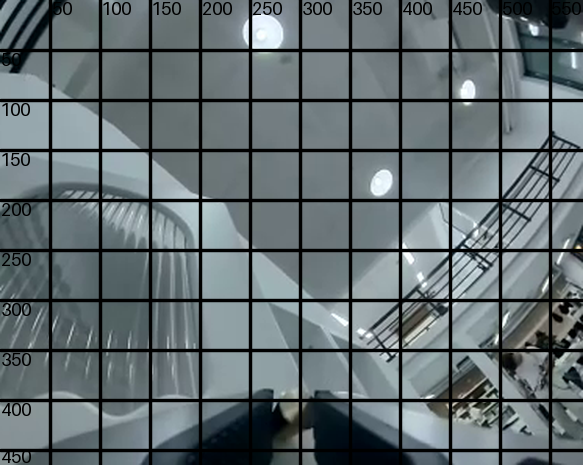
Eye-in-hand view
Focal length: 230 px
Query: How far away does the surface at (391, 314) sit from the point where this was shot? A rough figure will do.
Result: 17 ft.
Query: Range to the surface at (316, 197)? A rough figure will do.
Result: 17 ft.
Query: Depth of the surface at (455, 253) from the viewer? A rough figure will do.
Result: 16 ft.
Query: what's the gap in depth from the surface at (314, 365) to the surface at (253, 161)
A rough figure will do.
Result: 13 ft.
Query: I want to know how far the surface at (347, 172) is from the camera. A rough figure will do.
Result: 17 ft.
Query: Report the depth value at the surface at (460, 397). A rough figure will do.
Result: 17 ft.
